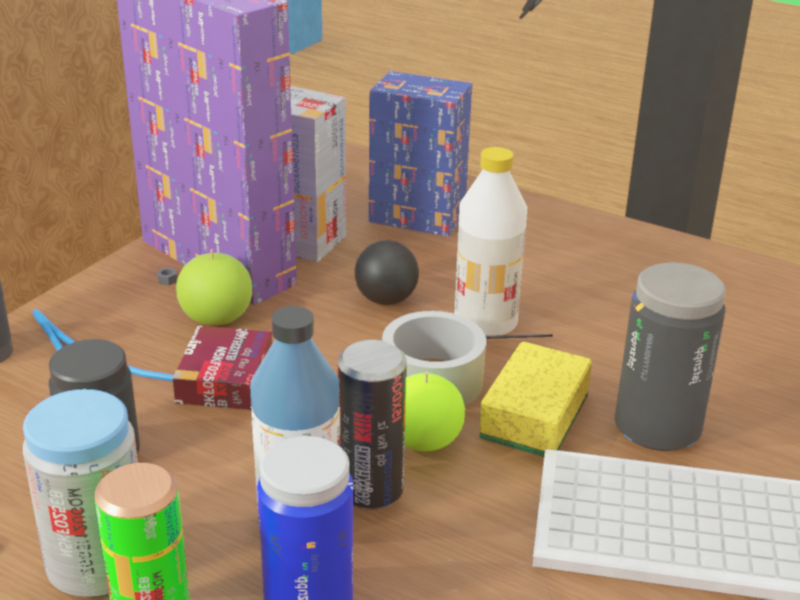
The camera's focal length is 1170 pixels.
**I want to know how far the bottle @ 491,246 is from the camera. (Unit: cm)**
110.9

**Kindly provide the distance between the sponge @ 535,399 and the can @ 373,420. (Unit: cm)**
17.9

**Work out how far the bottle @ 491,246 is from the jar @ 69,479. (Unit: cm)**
47.7

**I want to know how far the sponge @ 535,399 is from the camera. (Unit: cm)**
100.5

